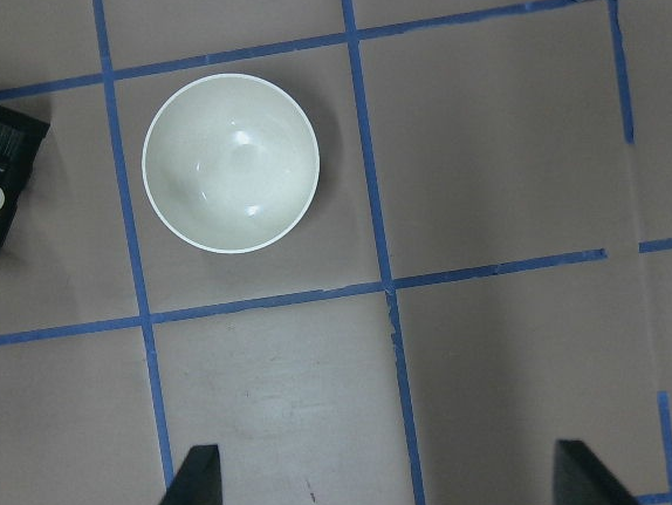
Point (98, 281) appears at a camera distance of 54 centimeters.
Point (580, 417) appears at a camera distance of 51 centimeters.
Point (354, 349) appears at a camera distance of 52 centimeters.
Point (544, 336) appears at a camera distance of 51 centimeters.
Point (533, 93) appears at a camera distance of 51 centimeters.
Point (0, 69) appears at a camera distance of 54 centimeters.
